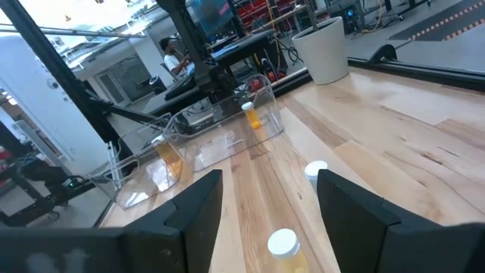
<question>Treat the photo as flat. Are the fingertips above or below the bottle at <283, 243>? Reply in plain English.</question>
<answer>In the photo, the fingertips are above the bottle at <283, 243>.</answer>
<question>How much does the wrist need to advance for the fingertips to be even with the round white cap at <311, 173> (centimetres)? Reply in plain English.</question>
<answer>Only counting the approach direction, the round white cap at <311, 173> is forward of the fingertip plane by 15.6 cm.</answer>
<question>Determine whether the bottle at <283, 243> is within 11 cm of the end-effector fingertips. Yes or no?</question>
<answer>no</answer>
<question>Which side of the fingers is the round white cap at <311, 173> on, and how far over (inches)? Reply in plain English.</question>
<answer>Relative to the jaws, the side-to-side position of the round white cap at <311, 173> is 2.6 in right.</answer>
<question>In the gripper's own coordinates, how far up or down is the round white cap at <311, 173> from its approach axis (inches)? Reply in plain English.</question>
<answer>In the gripper's frame, the vertical correction needed to align with the round white cap at <311, 173> is 3.3 in down.</answer>
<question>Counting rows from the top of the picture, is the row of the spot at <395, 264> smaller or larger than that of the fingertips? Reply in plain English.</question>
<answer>The row number is larger for the spot at <395, 264>.</answer>
